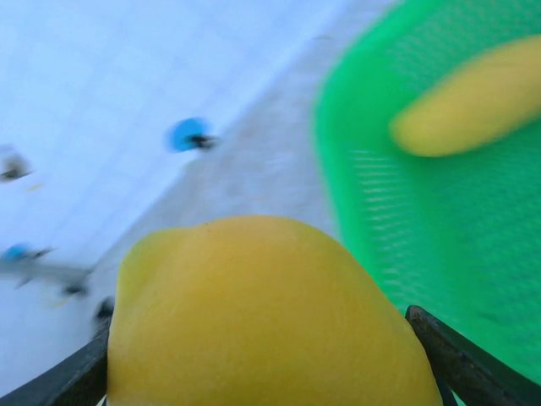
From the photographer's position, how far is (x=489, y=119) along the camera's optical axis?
0.733 feet

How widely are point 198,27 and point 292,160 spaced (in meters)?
0.22

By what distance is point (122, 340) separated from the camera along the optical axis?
6.7cm

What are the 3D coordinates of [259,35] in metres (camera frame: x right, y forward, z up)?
(-0.020, 0.461, 0.234)

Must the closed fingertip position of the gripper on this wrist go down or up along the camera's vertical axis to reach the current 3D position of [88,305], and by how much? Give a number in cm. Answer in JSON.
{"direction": "down", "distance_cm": 21.7}

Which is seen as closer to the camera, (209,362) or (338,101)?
(209,362)

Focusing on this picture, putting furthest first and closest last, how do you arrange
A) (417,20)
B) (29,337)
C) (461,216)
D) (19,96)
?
(29,337) → (19,96) → (461,216) → (417,20)

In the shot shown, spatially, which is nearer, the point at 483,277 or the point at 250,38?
the point at 483,277

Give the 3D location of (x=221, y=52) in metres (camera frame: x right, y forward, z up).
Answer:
(-0.074, 0.470, 0.215)

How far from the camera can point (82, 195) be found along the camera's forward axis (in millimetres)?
662

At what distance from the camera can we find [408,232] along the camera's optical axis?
0.774ft

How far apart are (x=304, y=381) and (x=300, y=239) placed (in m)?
0.03

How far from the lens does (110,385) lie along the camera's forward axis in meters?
0.06

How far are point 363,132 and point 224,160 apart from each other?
304 mm

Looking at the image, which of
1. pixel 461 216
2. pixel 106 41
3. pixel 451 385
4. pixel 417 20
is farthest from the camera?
pixel 106 41

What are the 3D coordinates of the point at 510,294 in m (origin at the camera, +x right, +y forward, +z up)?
(0.160, 0.221, -0.062)

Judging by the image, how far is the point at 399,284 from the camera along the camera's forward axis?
20.3cm

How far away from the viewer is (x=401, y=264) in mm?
214

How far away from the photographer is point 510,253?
22.6 centimetres

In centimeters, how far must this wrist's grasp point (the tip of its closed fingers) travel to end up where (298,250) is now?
3.0

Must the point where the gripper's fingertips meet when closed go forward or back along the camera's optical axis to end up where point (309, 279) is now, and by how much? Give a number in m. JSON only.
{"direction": "back", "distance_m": 0.022}

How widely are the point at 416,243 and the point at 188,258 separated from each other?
0.20 meters

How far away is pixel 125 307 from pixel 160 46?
0.46 meters

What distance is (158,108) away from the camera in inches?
20.76

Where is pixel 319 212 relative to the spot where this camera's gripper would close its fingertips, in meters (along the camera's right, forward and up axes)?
(0.048, 0.266, 0.025)

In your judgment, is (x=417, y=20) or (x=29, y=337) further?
(x=29, y=337)

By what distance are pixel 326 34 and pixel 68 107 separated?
397mm
